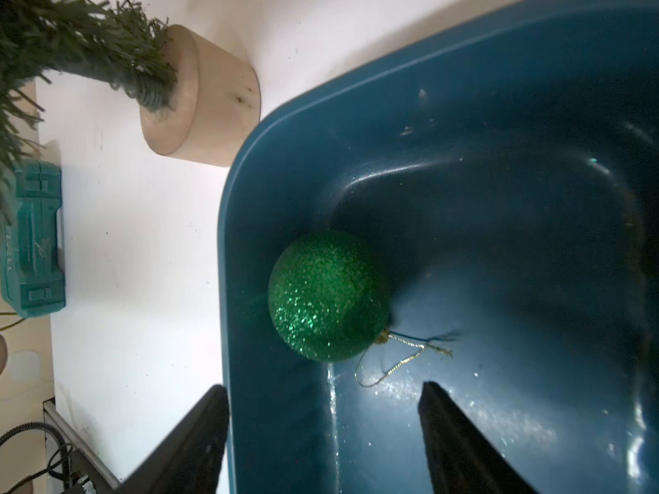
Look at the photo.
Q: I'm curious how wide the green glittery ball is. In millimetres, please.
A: about 53 mm
